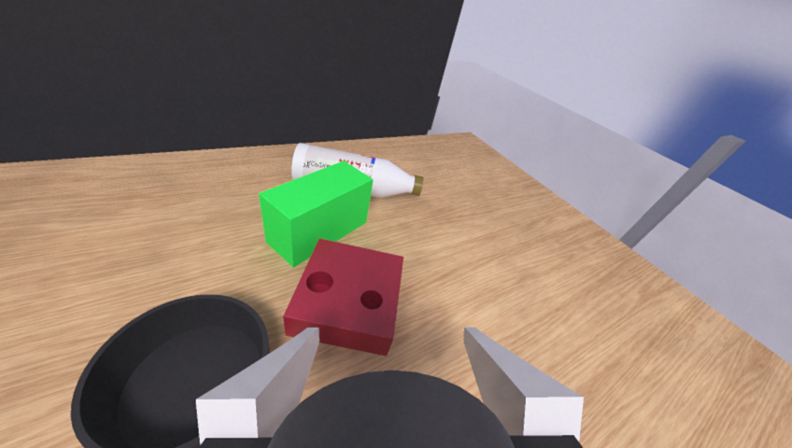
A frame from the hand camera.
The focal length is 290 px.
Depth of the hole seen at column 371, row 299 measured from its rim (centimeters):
2
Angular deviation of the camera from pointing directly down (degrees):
49
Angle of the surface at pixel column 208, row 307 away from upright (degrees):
6
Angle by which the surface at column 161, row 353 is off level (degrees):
1
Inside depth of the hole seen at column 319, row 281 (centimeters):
2
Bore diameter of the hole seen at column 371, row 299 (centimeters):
2
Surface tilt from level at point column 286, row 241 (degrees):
90
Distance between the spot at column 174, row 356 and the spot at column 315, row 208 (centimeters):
17
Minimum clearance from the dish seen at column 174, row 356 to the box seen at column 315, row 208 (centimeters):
7
